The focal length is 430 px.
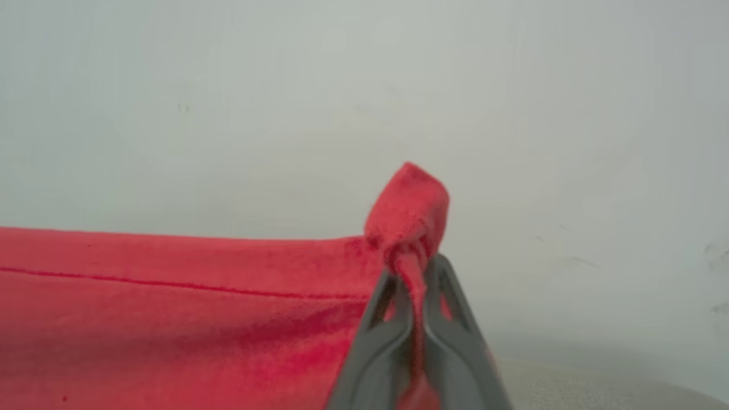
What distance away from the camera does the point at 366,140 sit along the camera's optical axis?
559mm

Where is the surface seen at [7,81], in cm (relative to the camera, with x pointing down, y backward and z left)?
(-18.9, -70.9, 54.6)

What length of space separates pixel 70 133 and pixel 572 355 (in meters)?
0.864

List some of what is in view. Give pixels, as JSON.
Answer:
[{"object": "garment", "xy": [120, 349]}]

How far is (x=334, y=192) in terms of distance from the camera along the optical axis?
2.009 ft

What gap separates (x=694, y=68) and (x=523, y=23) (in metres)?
0.179

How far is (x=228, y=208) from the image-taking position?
27.22 inches

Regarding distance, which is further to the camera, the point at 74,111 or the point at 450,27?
the point at 74,111

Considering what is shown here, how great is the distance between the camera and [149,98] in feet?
2.092

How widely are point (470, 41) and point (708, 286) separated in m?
0.440

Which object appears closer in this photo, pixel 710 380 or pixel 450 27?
pixel 450 27

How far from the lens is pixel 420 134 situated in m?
0.531

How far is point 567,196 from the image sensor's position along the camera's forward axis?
505 mm

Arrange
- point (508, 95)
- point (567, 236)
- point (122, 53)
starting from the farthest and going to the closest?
point (122, 53), point (567, 236), point (508, 95)

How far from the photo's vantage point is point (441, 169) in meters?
0.541

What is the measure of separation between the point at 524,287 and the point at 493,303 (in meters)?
0.058

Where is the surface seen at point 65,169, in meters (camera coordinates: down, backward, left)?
(-0.058, -0.768, 0.501)

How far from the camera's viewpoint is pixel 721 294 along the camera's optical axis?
1.624 feet
